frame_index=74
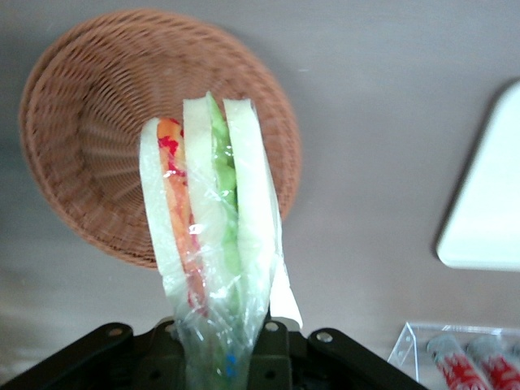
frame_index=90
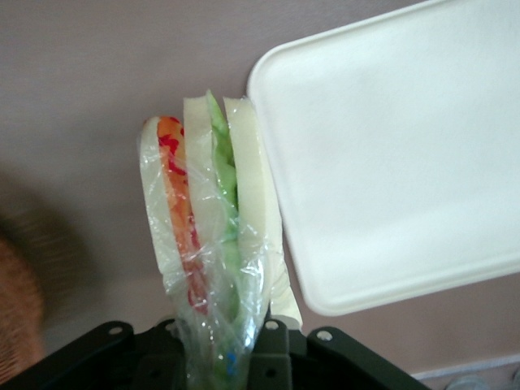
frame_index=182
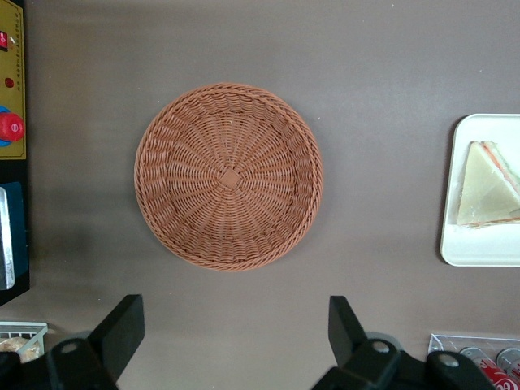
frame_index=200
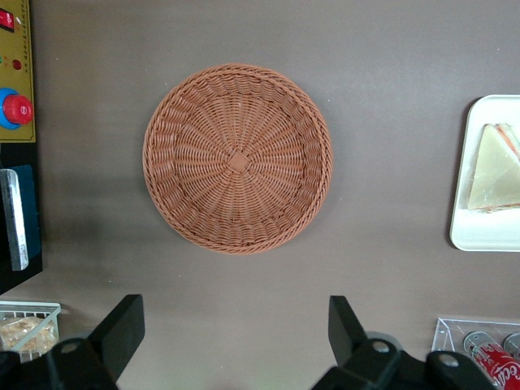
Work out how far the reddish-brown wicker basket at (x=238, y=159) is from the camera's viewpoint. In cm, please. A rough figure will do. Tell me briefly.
Roughly 53 cm from the viewpoint.
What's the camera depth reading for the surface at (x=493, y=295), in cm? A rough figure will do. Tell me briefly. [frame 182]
It's roughly 58 cm from the lens.
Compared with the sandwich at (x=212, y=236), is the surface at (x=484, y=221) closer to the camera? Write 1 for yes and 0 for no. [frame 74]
0
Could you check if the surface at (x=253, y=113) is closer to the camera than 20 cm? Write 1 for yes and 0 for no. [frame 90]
1
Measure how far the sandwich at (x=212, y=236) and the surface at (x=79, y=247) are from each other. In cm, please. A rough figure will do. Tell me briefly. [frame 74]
~43 cm
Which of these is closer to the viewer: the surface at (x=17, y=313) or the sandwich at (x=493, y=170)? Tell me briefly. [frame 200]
The closer one is the sandwich at (x=493, y=170).
